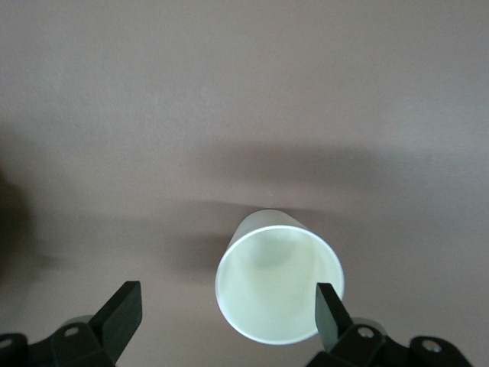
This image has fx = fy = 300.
Q1. what sideways move puts the gripper in line with the white cup? Use a full sentence.
A1. The arm's lateral step to align the jaws with the white cup is 0.033 m to the right.

Q2. If we only count the gripper's forward direction, how far is the white cup from the fingertips? Use a full sentence.
A2. The forward distance from the fingertips along the tool axis to the white cup is 0.091 m.

